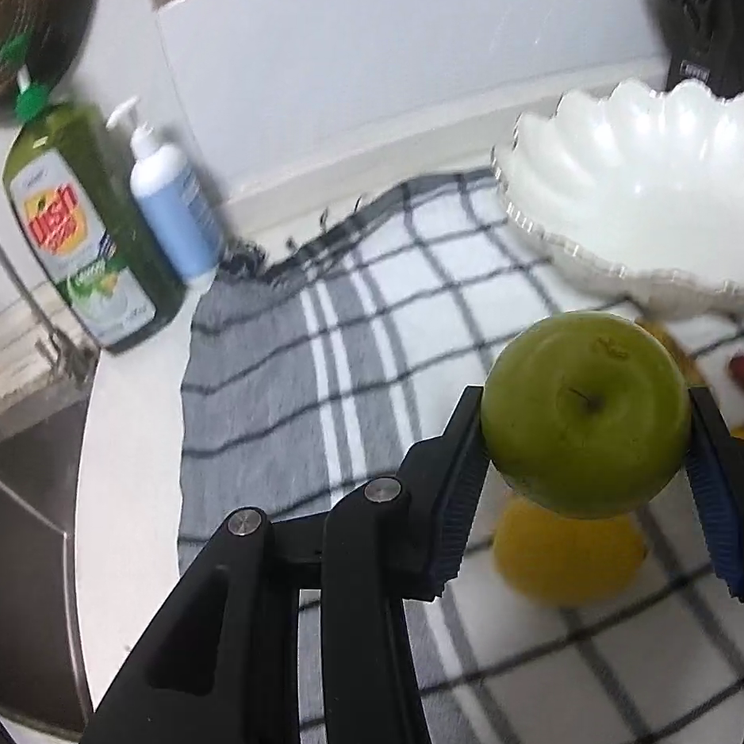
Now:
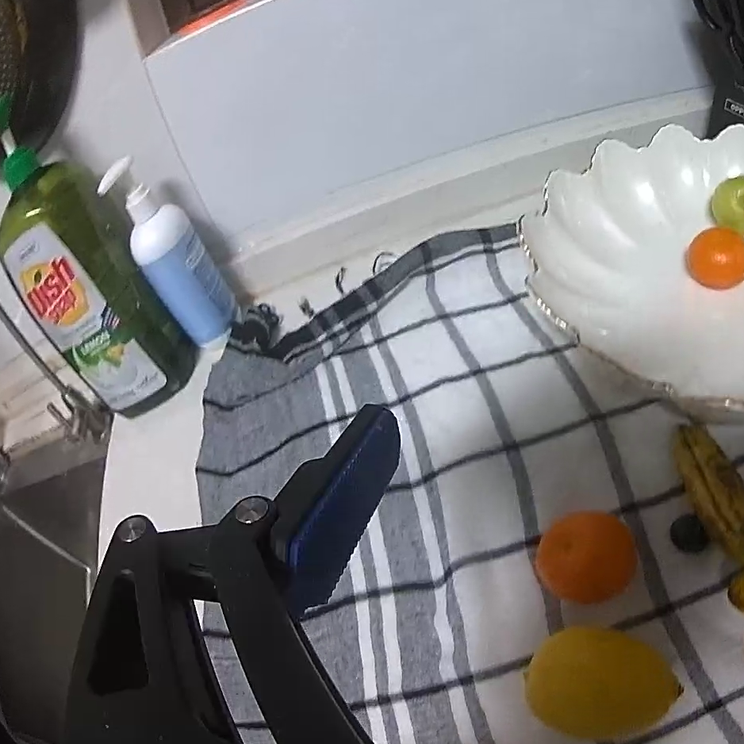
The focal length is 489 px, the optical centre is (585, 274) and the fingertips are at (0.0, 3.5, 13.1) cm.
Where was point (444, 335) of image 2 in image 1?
[421, 258]
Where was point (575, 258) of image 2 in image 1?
[542, 191]
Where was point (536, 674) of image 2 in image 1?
[500, 539]
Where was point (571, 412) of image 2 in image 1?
[537, 316]
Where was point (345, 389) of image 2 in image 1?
[327, 307]
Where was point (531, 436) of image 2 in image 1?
[500, 336]
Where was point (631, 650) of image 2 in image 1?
[594, 525]
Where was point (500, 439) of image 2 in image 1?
[471, 340]
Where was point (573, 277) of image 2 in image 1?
[541, 204]
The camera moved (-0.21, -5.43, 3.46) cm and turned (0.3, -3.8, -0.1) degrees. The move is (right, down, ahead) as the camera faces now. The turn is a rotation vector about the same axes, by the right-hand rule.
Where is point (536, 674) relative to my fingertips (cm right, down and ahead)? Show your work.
In image 1: (500, 539)
Lens distortion: too large to triangulate
Depth: about 14.4 cm
Right of the camera: about -1.9 cm
Down from the camera: about 15.8 cm
From the fingertips = (right, down, depth) - fingertips = (-1.9, 15.8, 14.4) - (0.0, 3.5, 13.1) = (-1.9, 12.3, 1.3) cm
Would the fingertips close on that exact spot? no
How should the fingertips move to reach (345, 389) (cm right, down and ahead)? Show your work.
In image 1: (327, 307)
Lens distortion: too large to triangulate
Depth: about 30.9 cm
Right of the camera: about -16.9 cm
Down from the camera: about 8.1 cm
From the fingertips = (right, down, depth) - fingertips = (-16.9, 8.1, 30.9) - (0.0, 3.5, 13.1) = (-16.9, 4.6, 17.8) cm
Would the fingertips close on that exact spot? no
